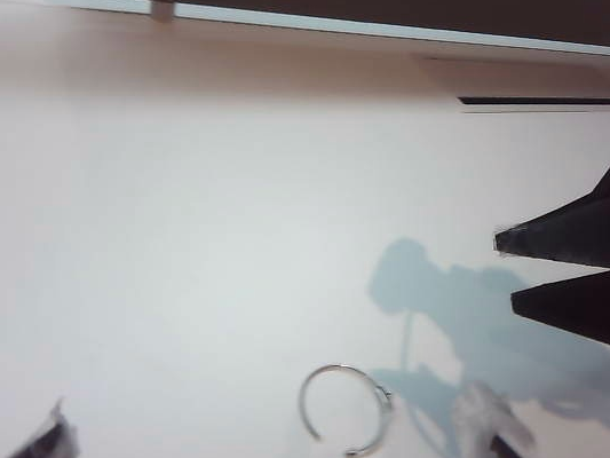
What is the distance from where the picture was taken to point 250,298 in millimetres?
336

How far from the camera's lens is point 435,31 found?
0.688 meters

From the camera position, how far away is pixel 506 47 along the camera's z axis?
76.9cm

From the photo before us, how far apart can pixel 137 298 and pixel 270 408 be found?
10.2 centimetres

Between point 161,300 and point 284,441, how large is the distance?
0.359 feet

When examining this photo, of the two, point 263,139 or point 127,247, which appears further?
point 263,139

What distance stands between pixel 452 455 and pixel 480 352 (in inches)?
3.30

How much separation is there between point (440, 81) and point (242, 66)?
0.254 metres

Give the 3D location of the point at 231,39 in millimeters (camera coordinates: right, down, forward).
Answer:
(-75, -194, 537)

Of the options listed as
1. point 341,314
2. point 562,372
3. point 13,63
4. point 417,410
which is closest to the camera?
point 417,410

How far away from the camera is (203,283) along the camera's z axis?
1.090 feet

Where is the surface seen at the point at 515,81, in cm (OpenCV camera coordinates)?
(28.5, -19.9, 70.0)

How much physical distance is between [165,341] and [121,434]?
0.055 metres

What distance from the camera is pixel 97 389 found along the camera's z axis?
0.270 metres

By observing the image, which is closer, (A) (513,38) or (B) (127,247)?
(B) (127,247)

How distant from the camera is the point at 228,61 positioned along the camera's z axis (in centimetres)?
50.9

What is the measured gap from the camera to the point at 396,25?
631 mm

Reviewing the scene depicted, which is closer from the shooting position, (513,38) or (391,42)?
(391,42)

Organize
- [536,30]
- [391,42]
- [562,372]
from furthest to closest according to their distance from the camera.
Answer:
1. [536,30]
2. [391,42]
3. [562,372]

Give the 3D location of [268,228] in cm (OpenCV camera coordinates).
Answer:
(-2.7, 0.0, 38.1)

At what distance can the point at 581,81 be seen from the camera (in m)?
0.774

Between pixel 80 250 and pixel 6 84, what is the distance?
164 mm

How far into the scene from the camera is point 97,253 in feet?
1.061
